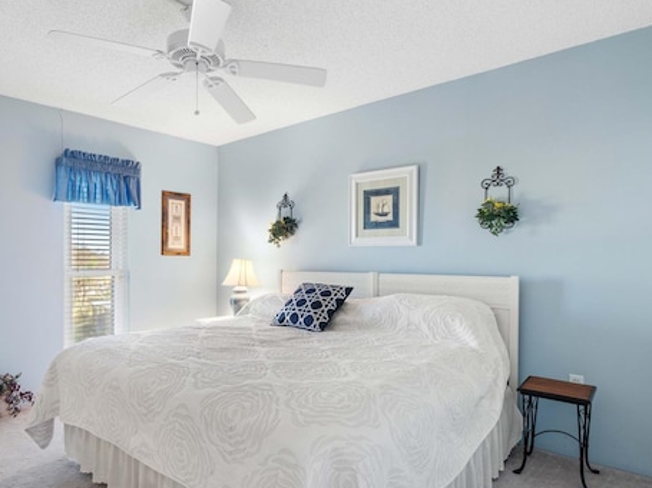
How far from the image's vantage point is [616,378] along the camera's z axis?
2902 millimetres

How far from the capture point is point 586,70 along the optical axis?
10.1ft

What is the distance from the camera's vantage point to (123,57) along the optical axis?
296 centimetres

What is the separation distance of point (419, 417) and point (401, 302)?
4.86 feet

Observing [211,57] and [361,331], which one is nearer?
[211,57]

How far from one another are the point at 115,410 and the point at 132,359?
0.26 metres

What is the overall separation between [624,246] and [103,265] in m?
4.17

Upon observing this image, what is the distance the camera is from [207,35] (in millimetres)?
1986

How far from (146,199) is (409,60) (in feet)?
9.41

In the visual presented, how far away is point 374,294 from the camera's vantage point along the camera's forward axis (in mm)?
3845

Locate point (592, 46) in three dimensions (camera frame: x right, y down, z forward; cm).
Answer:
(163, -122, 305)

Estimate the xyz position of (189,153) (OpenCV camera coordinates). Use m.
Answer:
(-1.53, -1.01, 5.02)

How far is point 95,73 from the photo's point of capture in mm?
3184

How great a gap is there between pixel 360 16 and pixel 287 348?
1.89 m

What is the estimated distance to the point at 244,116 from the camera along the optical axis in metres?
2.85

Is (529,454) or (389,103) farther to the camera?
(389,103)

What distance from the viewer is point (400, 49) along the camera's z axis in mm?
3019

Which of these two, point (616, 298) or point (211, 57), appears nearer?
point (211, 57)

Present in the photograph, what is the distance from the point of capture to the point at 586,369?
3.00m

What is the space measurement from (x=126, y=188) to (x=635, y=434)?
4.38 metres

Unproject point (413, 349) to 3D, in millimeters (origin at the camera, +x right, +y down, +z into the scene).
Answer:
(480, 595, 2574)

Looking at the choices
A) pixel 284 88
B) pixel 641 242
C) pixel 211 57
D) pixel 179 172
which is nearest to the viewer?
pixel 211 57

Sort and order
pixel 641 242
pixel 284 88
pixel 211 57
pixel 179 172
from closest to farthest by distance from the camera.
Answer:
pixel 211 57
pixel 641 242
pixel 284 88
pixel 179 172
